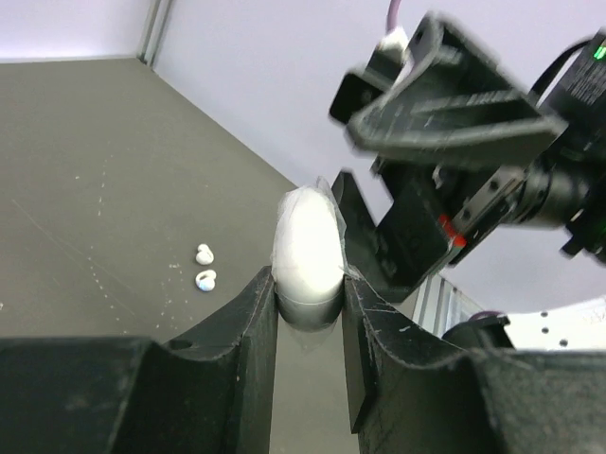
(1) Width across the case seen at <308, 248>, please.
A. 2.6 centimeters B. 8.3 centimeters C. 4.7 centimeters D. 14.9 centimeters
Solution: A. 2.6 centimeters
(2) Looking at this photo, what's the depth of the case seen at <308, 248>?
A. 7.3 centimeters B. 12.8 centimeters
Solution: B. 12.8 centimeters
